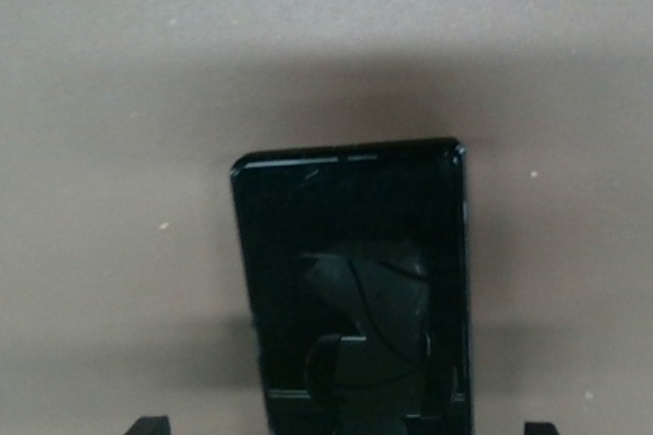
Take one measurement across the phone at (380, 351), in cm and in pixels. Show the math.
Physical size ≈ 6.9 cm
Edge pixels: (258, 357), (469, 348)
Size in pixels = √((469 − 258)² + (357 − 348)²) = 211 px
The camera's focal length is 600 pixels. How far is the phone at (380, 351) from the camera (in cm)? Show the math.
Depth = focal length × physical size ÷ size in pixels = 600 × 6.9 ÷ 211 = 19.6 cm
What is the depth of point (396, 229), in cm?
18.5
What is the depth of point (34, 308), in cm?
20.5
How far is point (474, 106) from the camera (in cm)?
18.6
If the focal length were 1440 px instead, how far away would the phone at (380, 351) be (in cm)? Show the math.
Depth = focal length × physical size ÷ size in pixels = 1440 × 6.9 ÷ 211 = 47.1 cm
